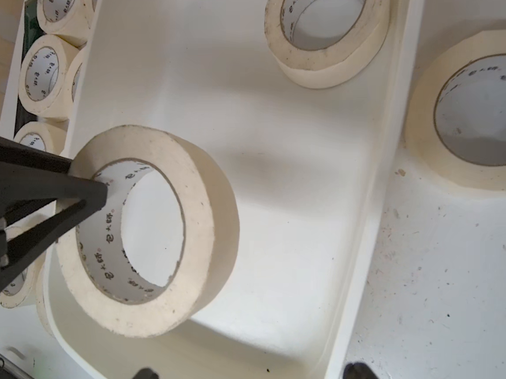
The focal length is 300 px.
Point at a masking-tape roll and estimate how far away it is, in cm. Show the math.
Pixel: (139, 308)
Opposite edges: (132, 337), (166, 133)
Apparent size = √((166 − 132)² + (337 − 133)²) = 207 px
True size ≈ 11.8 cm
Distance from the camera = focal length × true size ÷ apparent size = 300 × 11.8 ÷ 207 = 17.1 cm
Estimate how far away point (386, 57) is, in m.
0.284
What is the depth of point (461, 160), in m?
0.228
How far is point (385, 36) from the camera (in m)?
0.280
